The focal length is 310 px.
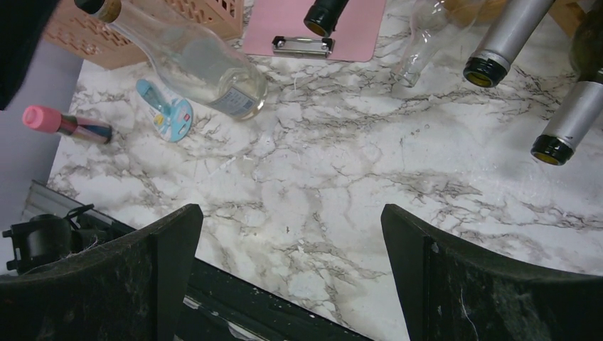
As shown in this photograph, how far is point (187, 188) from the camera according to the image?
517 mm

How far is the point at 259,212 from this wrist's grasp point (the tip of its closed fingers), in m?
0.319

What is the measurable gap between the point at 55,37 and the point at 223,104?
0.353 meters

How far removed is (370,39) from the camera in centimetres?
42.4

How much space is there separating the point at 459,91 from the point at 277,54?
0.265m

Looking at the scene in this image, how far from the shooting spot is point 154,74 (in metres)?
0.580

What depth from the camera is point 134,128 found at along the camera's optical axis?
58.4cm

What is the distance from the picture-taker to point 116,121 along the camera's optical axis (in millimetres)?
606

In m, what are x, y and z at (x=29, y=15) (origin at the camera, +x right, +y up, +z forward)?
(-0.171, 0.098, 0.191)

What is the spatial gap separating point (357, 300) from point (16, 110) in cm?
75.4

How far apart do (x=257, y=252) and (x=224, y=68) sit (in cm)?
25.9

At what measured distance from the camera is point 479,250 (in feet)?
0.290

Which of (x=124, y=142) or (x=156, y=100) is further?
(x=124, y=142)

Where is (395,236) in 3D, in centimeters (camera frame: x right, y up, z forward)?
(3.9, -2.7, 13.0)

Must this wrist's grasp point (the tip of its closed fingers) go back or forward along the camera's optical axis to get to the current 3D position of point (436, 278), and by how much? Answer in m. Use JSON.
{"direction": "back", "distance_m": 0.059}

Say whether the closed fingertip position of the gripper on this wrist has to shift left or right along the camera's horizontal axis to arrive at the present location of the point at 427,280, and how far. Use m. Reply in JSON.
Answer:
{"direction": "right", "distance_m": 0.044}

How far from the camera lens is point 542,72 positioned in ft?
1.129

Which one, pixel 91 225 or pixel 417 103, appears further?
pixel 91 225

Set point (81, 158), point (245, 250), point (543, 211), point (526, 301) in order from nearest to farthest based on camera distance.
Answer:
point (526, 301), point (543, 211), point (245, 250), point (81, 158)

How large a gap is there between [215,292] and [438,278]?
0.446 meters

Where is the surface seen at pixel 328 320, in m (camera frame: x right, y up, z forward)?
(0.034, -0.194, 0.401)

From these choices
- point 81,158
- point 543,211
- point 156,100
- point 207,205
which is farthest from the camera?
point 81,158

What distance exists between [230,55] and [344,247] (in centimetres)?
29.1

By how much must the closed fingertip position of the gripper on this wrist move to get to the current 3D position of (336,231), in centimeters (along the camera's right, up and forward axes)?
(5.0, -6.0, 26.2)

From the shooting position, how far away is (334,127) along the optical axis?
1.412 feet

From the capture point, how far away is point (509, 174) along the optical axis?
344 mm
